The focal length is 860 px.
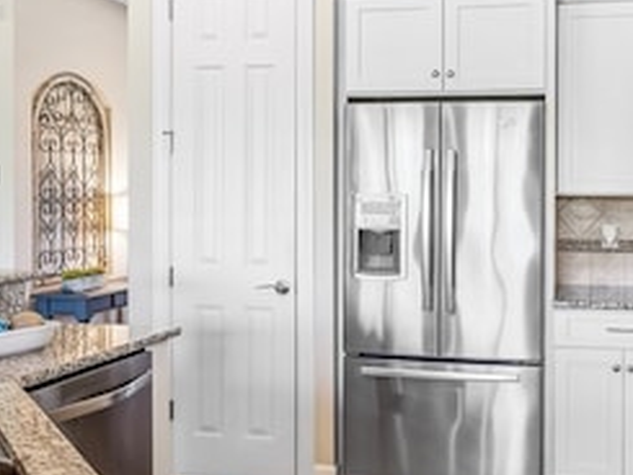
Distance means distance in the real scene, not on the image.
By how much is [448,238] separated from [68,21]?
391 cm

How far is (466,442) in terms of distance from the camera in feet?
11.9

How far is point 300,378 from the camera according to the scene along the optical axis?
392 cm

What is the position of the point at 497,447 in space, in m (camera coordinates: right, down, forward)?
(0.76, 0.87, 3.58)

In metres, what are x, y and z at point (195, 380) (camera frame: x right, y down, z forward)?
(-0.53, 0.64, 4.08)

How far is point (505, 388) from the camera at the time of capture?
356 cm

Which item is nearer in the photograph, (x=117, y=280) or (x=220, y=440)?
(x=220, y=440)

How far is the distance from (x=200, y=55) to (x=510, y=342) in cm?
189

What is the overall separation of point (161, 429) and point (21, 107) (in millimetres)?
3529

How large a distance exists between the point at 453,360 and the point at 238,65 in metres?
1.62

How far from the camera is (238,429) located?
4022 millimetres

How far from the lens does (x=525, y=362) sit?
354 cm

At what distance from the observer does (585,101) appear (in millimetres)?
3676

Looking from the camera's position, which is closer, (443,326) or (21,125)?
(443,326)

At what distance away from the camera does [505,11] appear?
11.6 feet

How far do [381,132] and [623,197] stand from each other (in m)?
1.20

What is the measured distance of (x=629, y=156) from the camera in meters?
3.63

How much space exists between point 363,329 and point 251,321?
538 mm

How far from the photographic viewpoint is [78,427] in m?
2.43

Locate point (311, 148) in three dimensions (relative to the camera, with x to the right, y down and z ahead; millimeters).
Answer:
(-10, -398, 3839)
